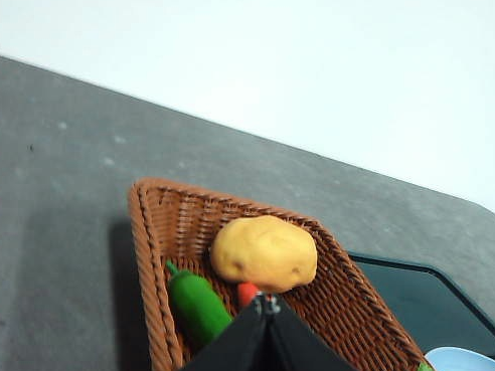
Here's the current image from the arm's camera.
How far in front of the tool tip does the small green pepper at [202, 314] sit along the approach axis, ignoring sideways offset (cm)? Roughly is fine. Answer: 15 centimeters
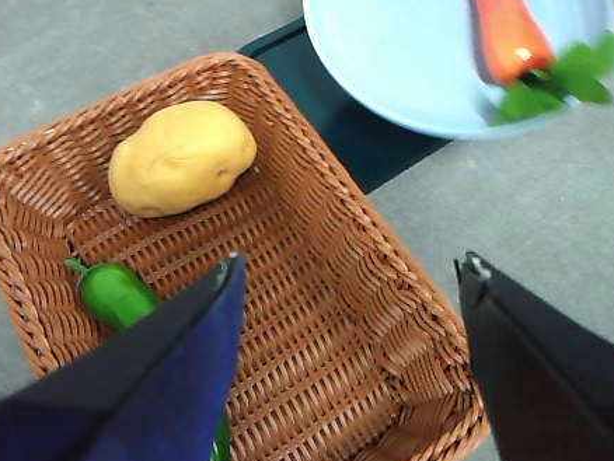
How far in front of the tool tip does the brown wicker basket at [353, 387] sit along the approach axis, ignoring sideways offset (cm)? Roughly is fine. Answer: 20 centimeters
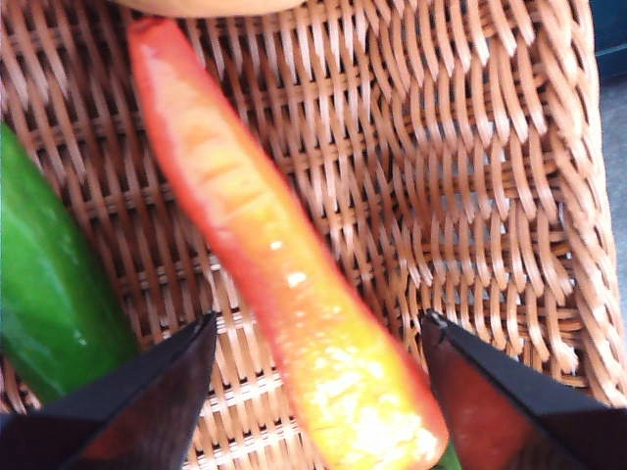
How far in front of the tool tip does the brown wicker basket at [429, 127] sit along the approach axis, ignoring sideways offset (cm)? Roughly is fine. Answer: 4 centimeters
